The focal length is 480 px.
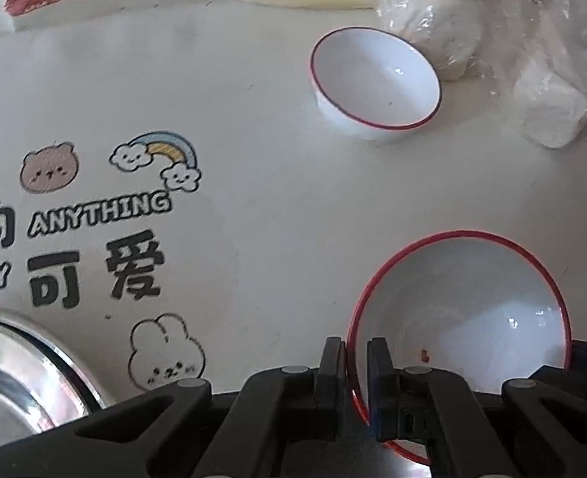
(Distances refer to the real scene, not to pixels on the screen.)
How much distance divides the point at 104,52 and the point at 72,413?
24.1cm

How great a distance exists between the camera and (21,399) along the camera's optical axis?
19.9cm

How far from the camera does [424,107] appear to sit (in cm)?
29.9

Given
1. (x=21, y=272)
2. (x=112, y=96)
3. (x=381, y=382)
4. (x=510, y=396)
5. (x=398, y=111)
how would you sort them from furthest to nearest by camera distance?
(x=398, y=111)
(x=112, y=96)
(x=21, y=272)
(x=381, y=382)
(x=510, y=396)

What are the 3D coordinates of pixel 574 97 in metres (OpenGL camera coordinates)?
(0.189, 0.098, -0.273)

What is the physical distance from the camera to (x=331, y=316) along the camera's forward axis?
0.852 feet

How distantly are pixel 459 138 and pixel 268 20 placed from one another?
171mm

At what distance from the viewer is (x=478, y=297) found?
0.18 m

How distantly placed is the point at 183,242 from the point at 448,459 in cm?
21.5

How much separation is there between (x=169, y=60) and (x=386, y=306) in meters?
0.24

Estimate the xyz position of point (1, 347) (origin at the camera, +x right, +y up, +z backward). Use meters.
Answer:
(-0.143, -0.051, -0.195)

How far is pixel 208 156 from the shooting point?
286mm

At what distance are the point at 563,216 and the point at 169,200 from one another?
0.907ft

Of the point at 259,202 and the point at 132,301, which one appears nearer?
the point at 132,301

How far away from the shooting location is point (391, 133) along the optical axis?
0.28 m

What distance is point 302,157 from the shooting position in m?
0.30

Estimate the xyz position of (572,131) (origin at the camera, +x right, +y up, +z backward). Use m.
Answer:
(0.201, 0.079, -0.297)

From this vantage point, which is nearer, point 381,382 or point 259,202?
point 381,382

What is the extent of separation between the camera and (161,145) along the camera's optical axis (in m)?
0.28

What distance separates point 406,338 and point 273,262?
0.339ft

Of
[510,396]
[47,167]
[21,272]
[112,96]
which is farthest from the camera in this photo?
[112,96]

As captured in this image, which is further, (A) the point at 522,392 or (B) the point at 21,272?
(B) the point at 21,272

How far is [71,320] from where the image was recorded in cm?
23.3
